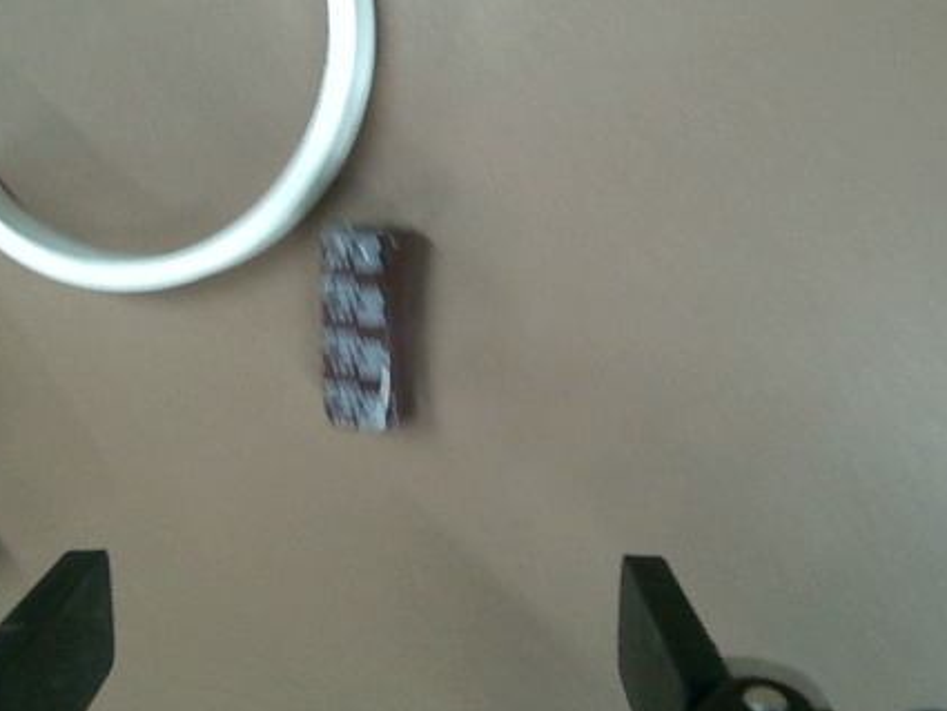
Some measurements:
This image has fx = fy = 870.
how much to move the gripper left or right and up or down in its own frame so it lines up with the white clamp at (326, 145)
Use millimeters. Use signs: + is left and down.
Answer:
[18, -92]
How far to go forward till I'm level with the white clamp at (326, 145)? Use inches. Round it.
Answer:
4
